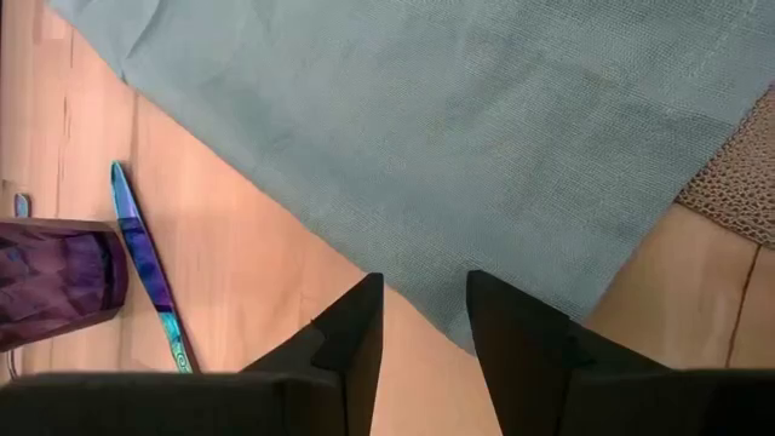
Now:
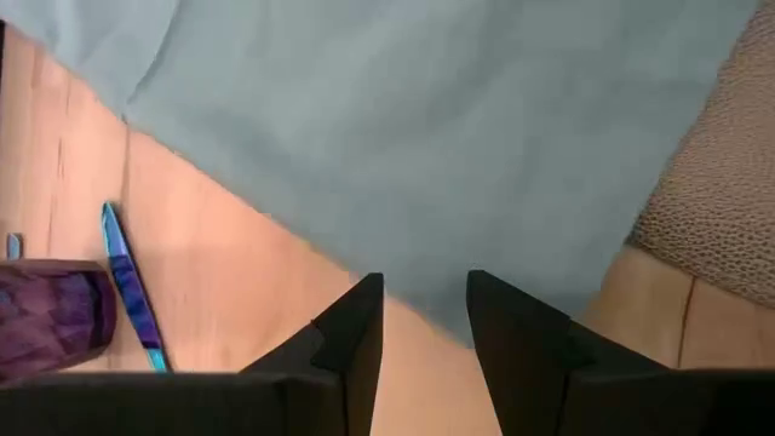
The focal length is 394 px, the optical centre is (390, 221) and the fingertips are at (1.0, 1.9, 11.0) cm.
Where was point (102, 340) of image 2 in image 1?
[113, 303]
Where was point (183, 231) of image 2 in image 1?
[193, 198]
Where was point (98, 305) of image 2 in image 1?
[109, 268]
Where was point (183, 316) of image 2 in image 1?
[196, 281]
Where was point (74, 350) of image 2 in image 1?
[86, 311]
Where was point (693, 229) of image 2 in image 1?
[763, 193]
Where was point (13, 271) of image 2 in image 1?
[22, 231]
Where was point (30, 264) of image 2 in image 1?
[39, 224]
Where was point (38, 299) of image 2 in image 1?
[47, 259]
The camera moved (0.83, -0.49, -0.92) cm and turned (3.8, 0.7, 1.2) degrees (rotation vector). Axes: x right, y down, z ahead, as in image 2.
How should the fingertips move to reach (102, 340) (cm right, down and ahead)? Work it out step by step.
In image 1: (113, 303)
Lens distortion: small
Corrected for the turn = (113, 303) rotated by (-3.8, -0.7, -1.2) degrees = (103, 338)
Shift in y = 338 - 340 = -2 px, too small to triangulate
Depth ≈ 23.5 cm
Right of the camera ≈ -17.5 cm
Down from the camera ≈ 7.2 cm
From the fingertips = (right, down, depth) - fingertips = (-17.5, 7.2, 23.5) - (1.0, 1.9, 11.0) = (-18.5, 5.3, 12.5) cm
Between the fingers? no
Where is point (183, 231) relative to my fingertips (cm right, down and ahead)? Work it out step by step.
In image 1: (193, 198)
Lens distortion: small
Corrected for the turn = (193, 198) rotated by (-3.8, -0.7, -1.2) degrees = (187, 228)
Shift in x = 187 - 183 = 4 px, too small to triangulate
Depth ≈ 21.2 cm
Right of the camera ≈ -11.3 cm
Down from the camera ≈ 0.6 cm
From the fingertips = (right, down, depth) - fingertips = (-11.3, 0.6, 21.2) - (1.0, 1.9, 11.0) = (-12.3, -1.3, 10.2) cm
Between the fingers? no
